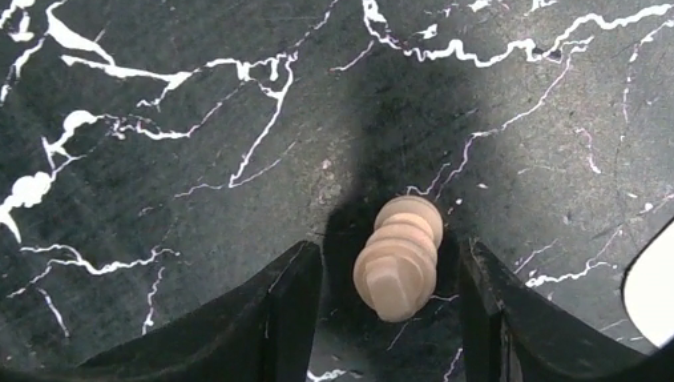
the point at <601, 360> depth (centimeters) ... 7
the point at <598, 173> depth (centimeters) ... 15
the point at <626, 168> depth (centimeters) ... 14
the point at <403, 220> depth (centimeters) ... 15
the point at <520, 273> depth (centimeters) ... 15
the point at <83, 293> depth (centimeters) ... 18
